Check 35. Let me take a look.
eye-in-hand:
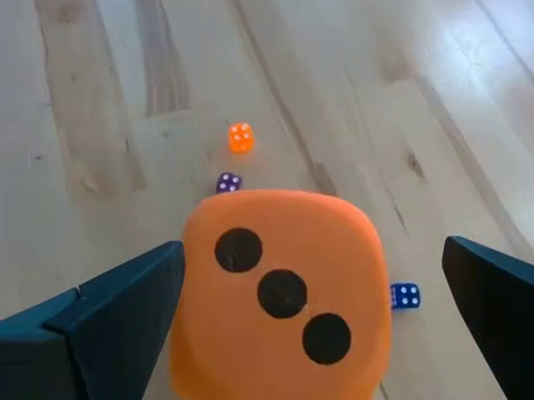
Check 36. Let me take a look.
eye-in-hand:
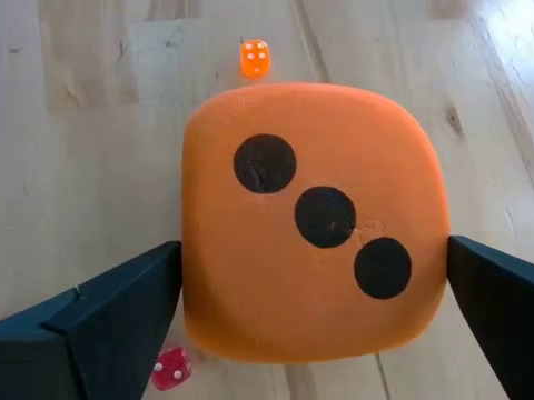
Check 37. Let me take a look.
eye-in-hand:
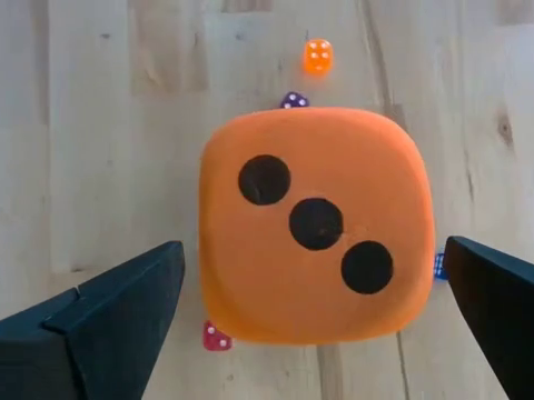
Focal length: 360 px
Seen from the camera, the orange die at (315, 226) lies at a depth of 11.5cm.
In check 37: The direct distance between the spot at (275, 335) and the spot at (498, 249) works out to 15.3cm.
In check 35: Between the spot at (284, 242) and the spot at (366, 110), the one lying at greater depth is the spot at (366, 110).
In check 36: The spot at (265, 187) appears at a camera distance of 10.2cm.
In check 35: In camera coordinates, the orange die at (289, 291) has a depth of 12.8cm.
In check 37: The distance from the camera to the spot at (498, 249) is 19.5cm.
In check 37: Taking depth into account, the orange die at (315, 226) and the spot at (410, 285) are 3.6cm apart.
